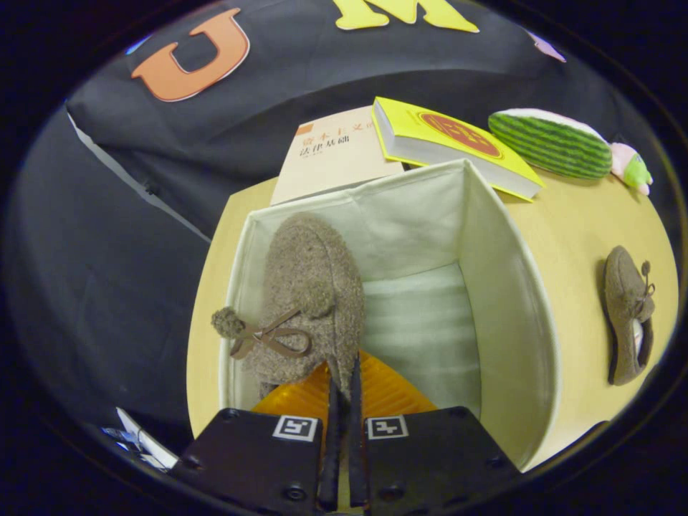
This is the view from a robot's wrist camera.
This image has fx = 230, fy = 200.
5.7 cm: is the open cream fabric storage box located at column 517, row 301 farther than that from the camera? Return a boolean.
true
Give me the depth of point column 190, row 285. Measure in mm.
641
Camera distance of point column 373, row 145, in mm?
284
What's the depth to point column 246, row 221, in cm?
18.3
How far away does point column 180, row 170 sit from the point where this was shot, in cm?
53.6
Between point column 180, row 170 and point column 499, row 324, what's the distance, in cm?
81.5
